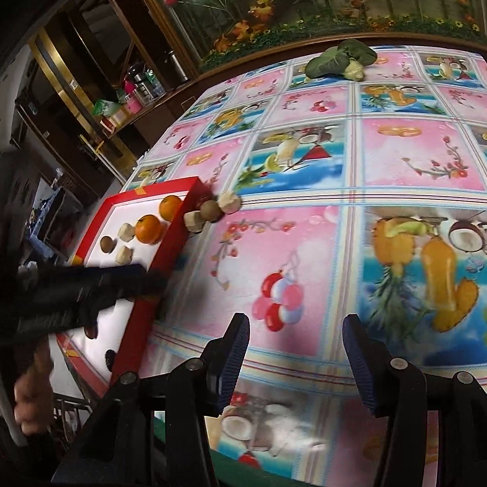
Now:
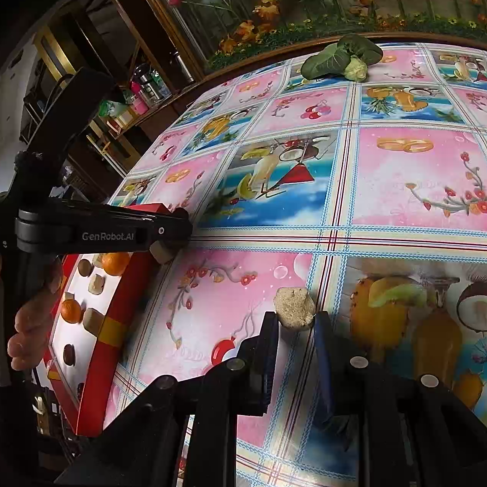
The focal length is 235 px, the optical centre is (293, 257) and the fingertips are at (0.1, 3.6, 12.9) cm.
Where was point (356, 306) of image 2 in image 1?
[377, 237]
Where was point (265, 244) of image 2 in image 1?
[298, 202]
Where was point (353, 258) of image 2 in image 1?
[369, 207]
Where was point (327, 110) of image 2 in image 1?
[332, 105]
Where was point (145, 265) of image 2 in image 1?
[183, 229]
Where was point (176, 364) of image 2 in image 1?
[226, 303]
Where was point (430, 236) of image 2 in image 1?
[423, 192]
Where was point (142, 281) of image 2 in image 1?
[180, 243]
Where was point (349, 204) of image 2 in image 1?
[361, 172]
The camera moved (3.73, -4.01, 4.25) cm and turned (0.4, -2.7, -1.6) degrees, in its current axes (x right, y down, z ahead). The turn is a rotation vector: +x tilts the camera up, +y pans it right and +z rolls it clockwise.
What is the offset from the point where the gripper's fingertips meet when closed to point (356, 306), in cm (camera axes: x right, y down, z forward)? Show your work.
Match in image 1: (377, 237)
Lens distortion: small
Without the rotation = (377, 237) rotated by (-0.4, 2.7, 1.6) degrees = (390, 241)
Shift in y = 241 - 306 = -65 px
Pixels from centre = 241 - 257 = -16 px
Depth = (focal length * move down - pixels from centre * move ahead) / shift = (235 * (-4.01) - (-16) * 4.25) / (-65) = (-942.35 - (-68)) / (-65) = -874.35 / (-65) = 13.5 cm
Right of the camera: about 3.7 cm
Down from the camera: about 2.9 cm
From the fingertips = (right, down, depth) - fingertips = (3.7, 2.9, 13.5) - (0.1, 3.6, 12.9) = (3.6, -0.7, 0.6) cm
Between the fingers? maybe
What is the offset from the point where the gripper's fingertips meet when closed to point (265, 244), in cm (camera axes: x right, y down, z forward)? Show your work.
Match in image 1: (298, 202)
Lens distortion: small
Without the rotation = (298, 202) rotated by (-0.4, 2.7, 1.6) degrees = (311, 204)
Shift in x = 311 - 265 = 46 px
Pixels from centre = 311 - 293 = 18 px
Depth = (focal length * move right - pixels from centre * move ahead) / shift = (235 * 3.73 - 18 * 4.25) / 46 = (876.55 - 76.5) / 46 = 800.05 / 46 = 17.4 cm
Right of the camera = (x - centre x) * depth / focal length = (265 - 293) * 17.4 / 235 = -2.1 cm
Down from the camera = (y - centre y) * depth / focal length = (244 - 257) * 17.4 / 235 = -1.0 cm
From the fingertips = (right, down, depth) - fingertips = (-2.1, -1.0, 17.4) - (0.1, 3.6, 12.9) = (-2.2, -4.6, 4.5) cm
Between the fingers? no
